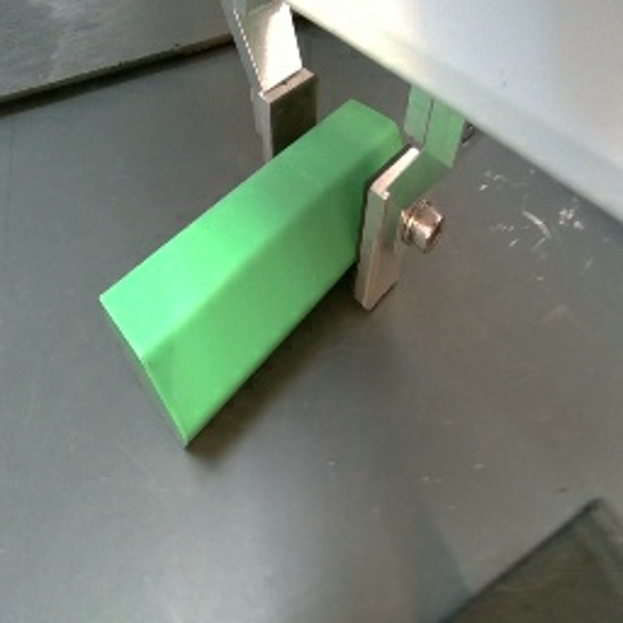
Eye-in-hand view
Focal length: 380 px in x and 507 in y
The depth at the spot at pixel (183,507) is 0.108 m.
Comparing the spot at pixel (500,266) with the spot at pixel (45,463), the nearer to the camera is the spot at pixel (45,463).
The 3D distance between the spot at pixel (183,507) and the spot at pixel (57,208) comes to 0.128 m.
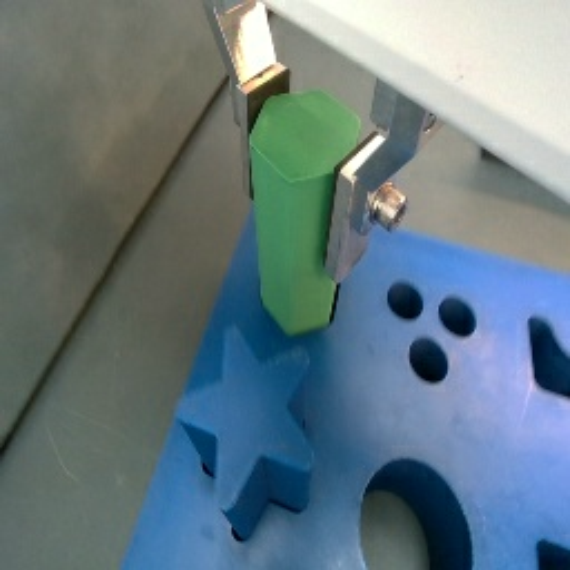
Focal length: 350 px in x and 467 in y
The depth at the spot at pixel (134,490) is 0.193 m.
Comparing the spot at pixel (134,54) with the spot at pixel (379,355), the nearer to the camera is the spot at pixel (379,355).
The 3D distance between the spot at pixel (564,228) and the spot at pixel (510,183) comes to 0.047 m.
